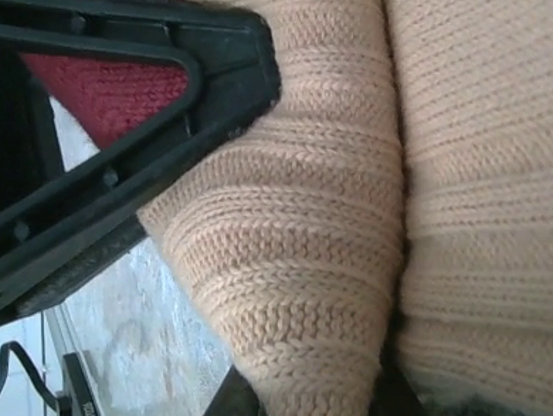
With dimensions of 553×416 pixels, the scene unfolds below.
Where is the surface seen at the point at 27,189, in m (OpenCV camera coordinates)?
(-0.055, -0.004, 0.125)

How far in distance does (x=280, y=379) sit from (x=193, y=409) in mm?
149

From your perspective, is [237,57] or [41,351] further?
[41,351]

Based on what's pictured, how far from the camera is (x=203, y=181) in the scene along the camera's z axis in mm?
87

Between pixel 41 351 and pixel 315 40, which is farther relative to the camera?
pixel 41 351

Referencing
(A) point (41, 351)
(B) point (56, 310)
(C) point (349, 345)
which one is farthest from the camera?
(A) point (41, 351)

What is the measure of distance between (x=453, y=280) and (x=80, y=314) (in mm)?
411

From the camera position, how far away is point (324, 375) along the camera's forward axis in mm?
72

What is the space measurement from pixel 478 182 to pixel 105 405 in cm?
35.2

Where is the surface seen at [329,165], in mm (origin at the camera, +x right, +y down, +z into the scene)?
(8, -6, 81)

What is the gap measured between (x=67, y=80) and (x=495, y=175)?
0.261ft

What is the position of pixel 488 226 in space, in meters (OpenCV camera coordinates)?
(0.029, 0.002, 0.075)

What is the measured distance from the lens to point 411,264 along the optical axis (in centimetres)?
8.7

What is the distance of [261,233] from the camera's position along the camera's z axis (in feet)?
0.257

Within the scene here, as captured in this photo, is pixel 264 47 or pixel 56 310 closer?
pixel 264 47

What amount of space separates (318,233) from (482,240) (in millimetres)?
23

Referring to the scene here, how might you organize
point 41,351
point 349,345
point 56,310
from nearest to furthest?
1. point 349,345
2. point 56,310
3. point 41,351

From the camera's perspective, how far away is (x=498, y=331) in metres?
0.076

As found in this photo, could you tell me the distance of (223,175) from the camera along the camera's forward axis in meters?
0.084

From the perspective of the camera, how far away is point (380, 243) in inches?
3.25

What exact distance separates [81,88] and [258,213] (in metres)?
0.050

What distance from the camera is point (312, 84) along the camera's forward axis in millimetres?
84

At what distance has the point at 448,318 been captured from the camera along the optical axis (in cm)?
8.1
